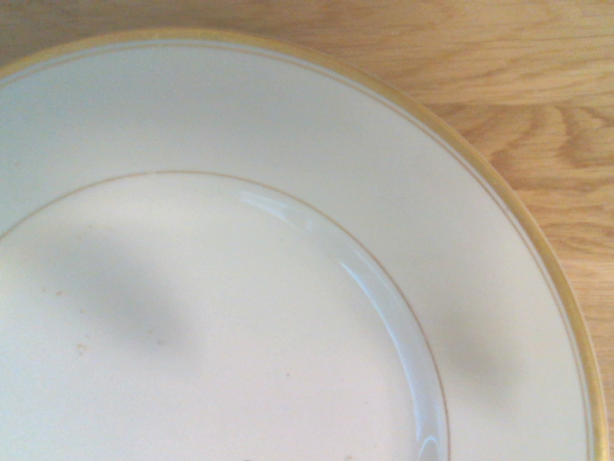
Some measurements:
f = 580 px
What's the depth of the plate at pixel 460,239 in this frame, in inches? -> About 7.2 inches
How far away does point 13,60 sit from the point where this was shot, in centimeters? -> About 20.8 centimeters
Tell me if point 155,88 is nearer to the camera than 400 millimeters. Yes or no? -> Yes
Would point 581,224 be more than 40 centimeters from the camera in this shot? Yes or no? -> No
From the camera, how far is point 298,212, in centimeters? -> About 19.6 centimeters
